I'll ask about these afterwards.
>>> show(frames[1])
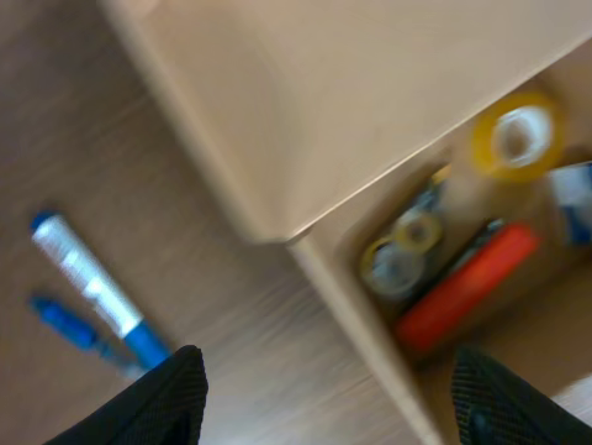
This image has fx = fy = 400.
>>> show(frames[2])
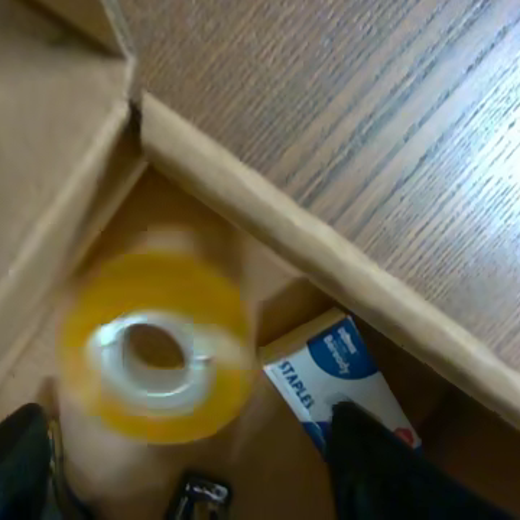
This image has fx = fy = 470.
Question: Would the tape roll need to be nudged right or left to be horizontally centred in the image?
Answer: Right

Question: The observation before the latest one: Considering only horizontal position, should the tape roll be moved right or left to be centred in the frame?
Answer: Left

